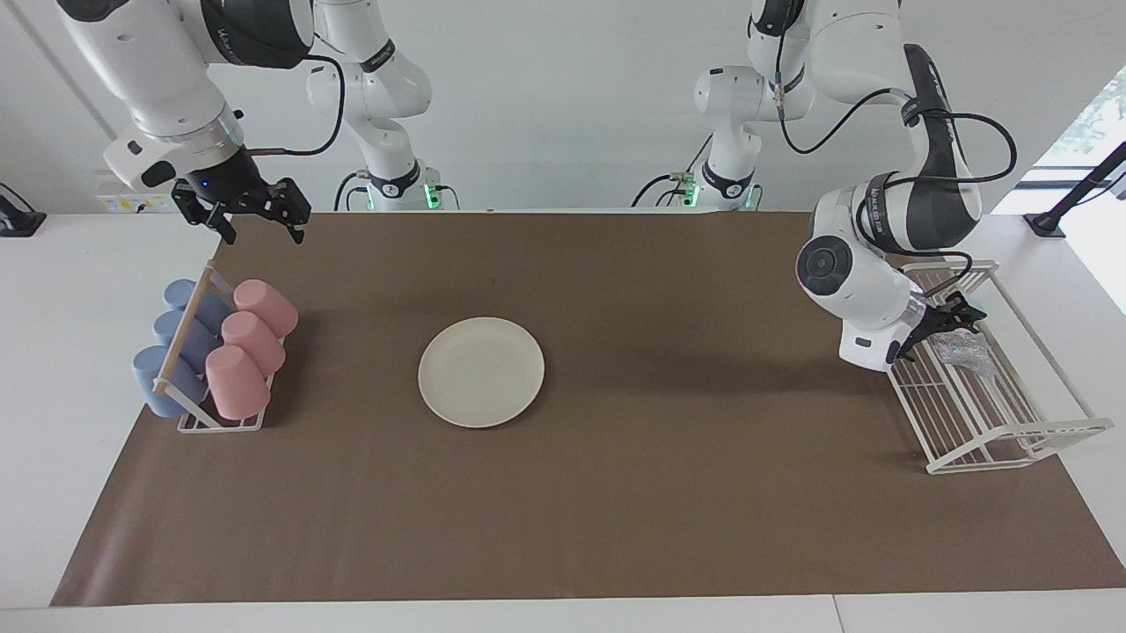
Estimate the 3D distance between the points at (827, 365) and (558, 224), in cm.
62.9
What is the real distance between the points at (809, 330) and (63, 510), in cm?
131.1
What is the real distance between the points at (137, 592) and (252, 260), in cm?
63.3
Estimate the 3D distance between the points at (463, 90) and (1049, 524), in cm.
170.1
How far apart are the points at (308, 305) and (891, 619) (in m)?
1.124
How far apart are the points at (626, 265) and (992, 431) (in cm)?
67.4
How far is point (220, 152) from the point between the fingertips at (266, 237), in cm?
18.6
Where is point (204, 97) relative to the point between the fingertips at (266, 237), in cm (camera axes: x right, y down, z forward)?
5.1, -11.1, -20.4
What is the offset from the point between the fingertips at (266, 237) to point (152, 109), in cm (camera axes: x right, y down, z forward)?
1.6, -9.0, -22.8
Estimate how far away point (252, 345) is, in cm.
86.9
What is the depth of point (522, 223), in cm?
122.4
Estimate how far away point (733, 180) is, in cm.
129.3
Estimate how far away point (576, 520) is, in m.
0.850
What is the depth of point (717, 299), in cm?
111.0
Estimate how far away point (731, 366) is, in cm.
101.8
